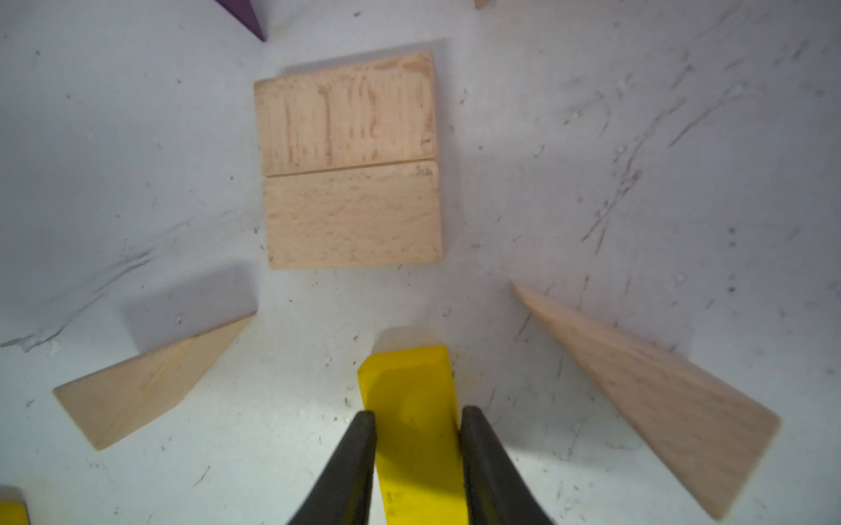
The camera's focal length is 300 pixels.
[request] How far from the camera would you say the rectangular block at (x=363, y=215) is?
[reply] 95 mm.
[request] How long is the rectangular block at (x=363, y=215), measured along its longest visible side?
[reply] 60 mm.
